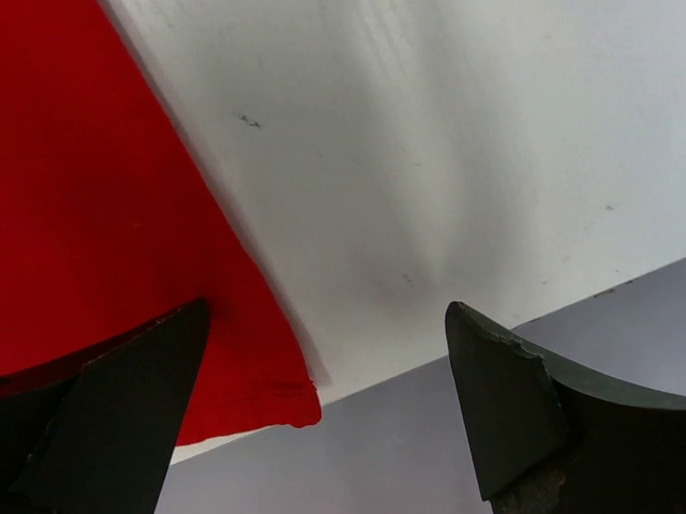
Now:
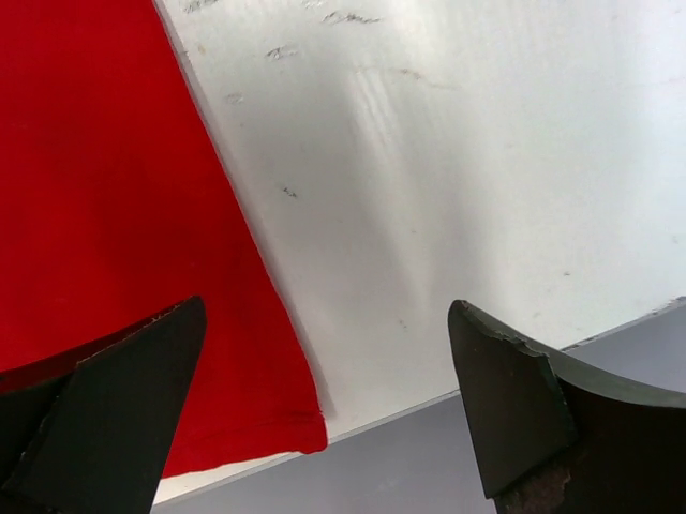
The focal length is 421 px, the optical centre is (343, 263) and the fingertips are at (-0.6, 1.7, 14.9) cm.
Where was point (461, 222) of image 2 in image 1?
[481, 147]
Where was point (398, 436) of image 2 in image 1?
[402, 395]
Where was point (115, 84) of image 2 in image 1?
out of view
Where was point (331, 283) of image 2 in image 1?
[314, 235]
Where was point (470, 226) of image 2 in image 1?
[492, 152]
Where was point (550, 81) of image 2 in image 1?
out of view
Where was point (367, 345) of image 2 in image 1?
[362, 304]
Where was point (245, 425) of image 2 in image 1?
[226, 400]
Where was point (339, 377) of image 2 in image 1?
[330, 340]
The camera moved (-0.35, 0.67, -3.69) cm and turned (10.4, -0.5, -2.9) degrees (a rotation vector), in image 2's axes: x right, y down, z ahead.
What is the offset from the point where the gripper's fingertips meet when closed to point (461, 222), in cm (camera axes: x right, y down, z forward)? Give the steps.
Match in image 1: (481, 147)
Lens distortion: small
Corrected for the turn = (481, 147) rotated by (-10.4, 0.5, 2.9) degrees = (484, 233)
Shift in x = 484 - 461 = 23 px
Pixels from centre = 484 - 343 = 141 px
Depth = (focal length * move right - pixels from centre * move ahead) / shift = (421 * (-0.35) - 141 * (-3.69)) / 23 = (-147.35 - (-520.29)) / 23 = 372.94 / 23 = 16.2 cm
Right of the camera = (x - centre x) * depth / focal length = (461 - 343) * 16.2 / 421 = 4.5 cm
Down from the camera = (y - centre y) * depth / focal length = (222 - 263) * 16.2 / 421 = -1.6 cm
Offset = (right, down, depth) - fingertips = (4.5, -1.6, 16.2) - (-0.6, 1.7, 14.9) = (5.1, -3.3, 1.3) cm
Is that point where the fingertips would close? no
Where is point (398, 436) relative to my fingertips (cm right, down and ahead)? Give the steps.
Match in image 1: (402, 395)
Lens distortion: small
Corrected for the turn = (402, 395) rotated by (-10.4, 0.5, 2.9) degrees = (401, 489)
Shift in y = 489 - 436 = 53 px
Pixels from centre = 489 - 263 = 226 px
Depth = (focal length * move down - pixels from centre * move ahead) / shift = (421 * 0.67 - 226 * (-3.69)) / 53 = (282.07 - (-833.94)) / 53 = 1116.01 / 53 = 21.1 cm
Right of the camera = (x - centre x) * depth / focal length = (398 - 343) * 21.1 / 421 = 2.8 cm
Down from the camera = (y - centre y) * depth / focal length = (436 - 263) * 21.1 / 421 = 8.7 cm
Offset = (right, down, depth) - fingertips = (2.8, 8.7, 21.1) - (-0.6, 1.7, 14.9) = (3.4, 7.0, 6.2) cm
Is that point where the fingertips would close? no
